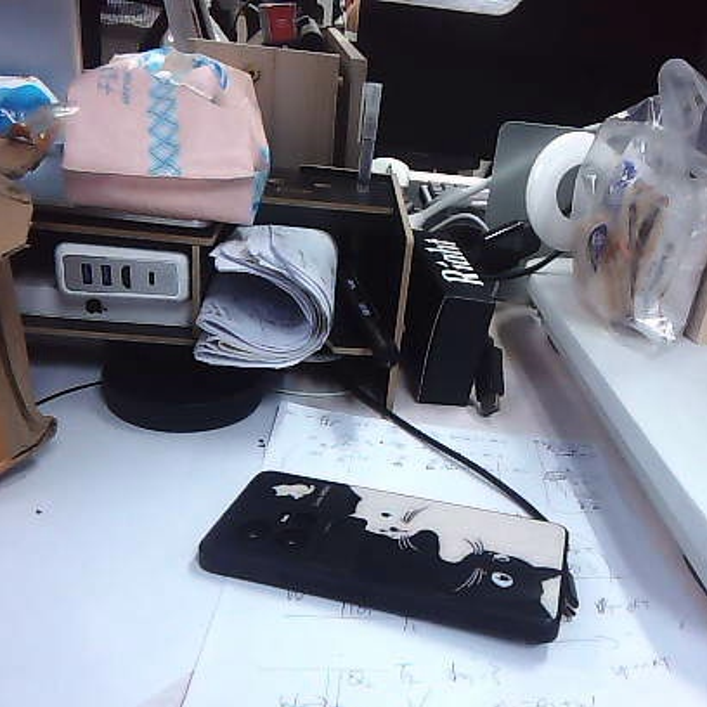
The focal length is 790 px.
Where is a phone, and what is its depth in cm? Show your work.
Position in the image: (387, 555)
Edge pixels: (218, 522), (573, 589)
Apparent span = sqrt((573 - 218)^2 + (589 - 522)^2) = 361 px
Real span: about 17.0 cm
Distance = focal length * real span / apparent span = 790 * 17.0 / 361 = 37.2 cm
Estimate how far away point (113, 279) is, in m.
0.474
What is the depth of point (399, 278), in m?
0.535
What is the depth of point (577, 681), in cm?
33.0
